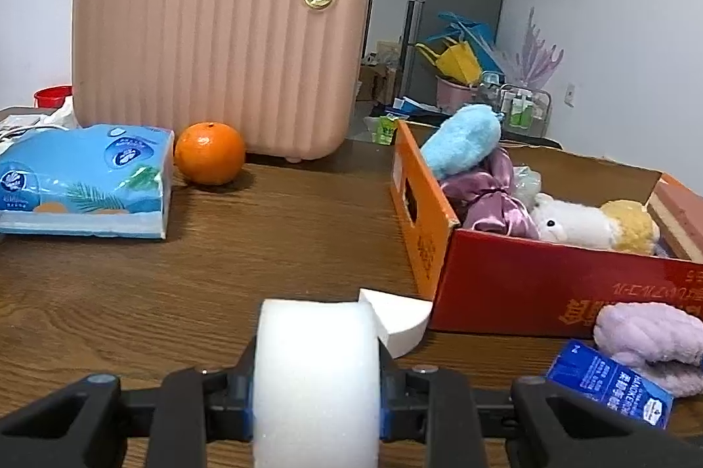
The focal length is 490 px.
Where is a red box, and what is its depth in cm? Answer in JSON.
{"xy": [484, 282], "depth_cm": 27.1}
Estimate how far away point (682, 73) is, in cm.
103.3
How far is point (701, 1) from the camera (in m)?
0.91
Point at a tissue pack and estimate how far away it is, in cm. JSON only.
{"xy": [90, 181], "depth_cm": 31.4}
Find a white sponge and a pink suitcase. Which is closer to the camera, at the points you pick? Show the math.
White sponge: at (316, 377), depth ≈ 10.7 cm
Pink suitcase: at (235, 21), depth ≈ 43.5 cm
Depths: 10.7 < 43.5
Closer: white sponge
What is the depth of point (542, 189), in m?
0.48
